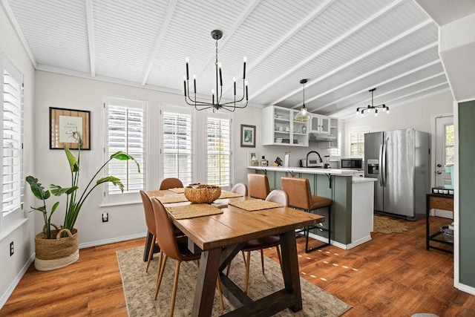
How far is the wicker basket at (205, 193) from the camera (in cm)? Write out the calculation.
Edges: (184, 193), (221, 193)
Physical size: about 34.9 cm
Size in pixels = 221 - 184 = 37 px
Focal length: about 230 px
Depth = focal length * physical size / size in pixels = 230 * 34.9 / 37 = 216.9 cm
